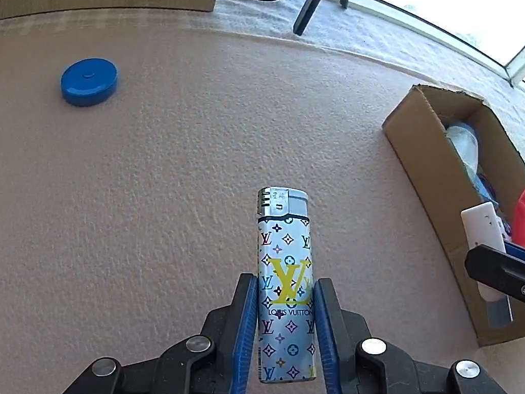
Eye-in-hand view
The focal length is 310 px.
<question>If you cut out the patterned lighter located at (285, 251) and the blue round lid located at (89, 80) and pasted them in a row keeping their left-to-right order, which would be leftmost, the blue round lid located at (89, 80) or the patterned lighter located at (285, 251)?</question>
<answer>the blue round lid</answer>
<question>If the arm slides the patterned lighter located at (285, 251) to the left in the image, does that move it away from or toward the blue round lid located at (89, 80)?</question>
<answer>toward</answer>
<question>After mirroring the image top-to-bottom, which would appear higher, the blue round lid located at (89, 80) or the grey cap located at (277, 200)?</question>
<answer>the grey cap</answer>
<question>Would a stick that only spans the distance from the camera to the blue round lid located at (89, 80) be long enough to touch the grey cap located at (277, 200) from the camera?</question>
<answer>yes</answer>
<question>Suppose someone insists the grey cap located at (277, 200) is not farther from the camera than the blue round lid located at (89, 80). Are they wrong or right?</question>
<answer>right</answer>
